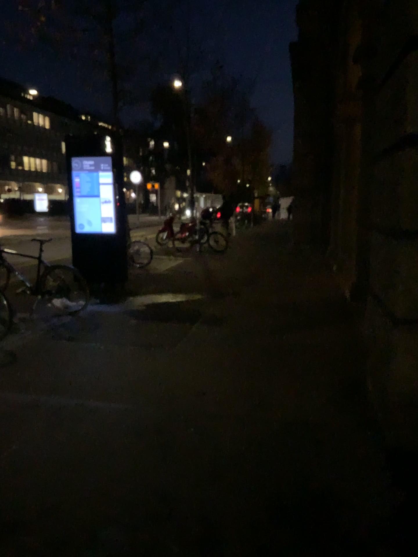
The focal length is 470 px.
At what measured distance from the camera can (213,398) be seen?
350cm

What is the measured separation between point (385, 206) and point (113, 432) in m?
2.28

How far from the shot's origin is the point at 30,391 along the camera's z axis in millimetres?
3543

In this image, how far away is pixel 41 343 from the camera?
468cm

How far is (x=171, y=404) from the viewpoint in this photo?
3.37 metres

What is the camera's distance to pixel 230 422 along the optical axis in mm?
3107

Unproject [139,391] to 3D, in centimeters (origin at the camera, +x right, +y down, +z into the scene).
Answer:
(-53, 92, 358)

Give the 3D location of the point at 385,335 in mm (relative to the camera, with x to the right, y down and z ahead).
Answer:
(1114, 394, 2934)

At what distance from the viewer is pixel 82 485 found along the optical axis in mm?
2387

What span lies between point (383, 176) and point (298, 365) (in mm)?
1891

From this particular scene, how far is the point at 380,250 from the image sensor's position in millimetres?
3123

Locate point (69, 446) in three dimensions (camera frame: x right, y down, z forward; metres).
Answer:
(-0.82, 1.03, 2.76)

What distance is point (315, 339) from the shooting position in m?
4.80

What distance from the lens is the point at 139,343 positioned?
4758 millimetres
